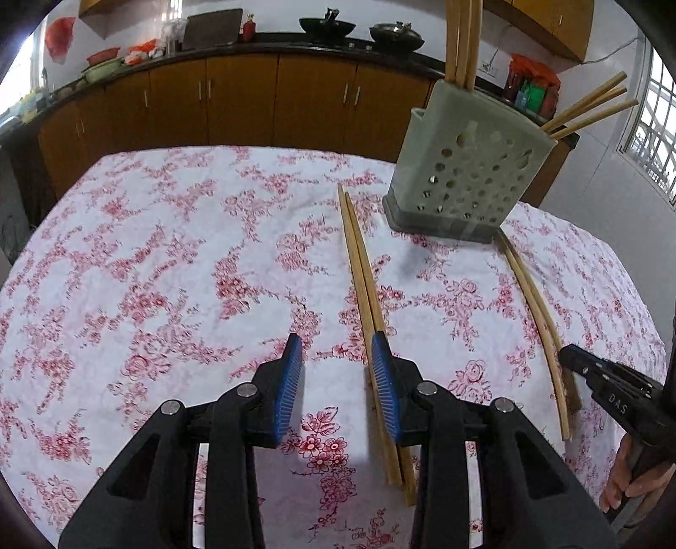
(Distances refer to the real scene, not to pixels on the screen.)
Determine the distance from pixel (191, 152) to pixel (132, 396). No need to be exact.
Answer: Around 30 cm.
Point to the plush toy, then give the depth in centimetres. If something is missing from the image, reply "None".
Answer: None
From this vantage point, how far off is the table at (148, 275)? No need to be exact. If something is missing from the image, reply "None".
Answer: 16 cm, roughly.
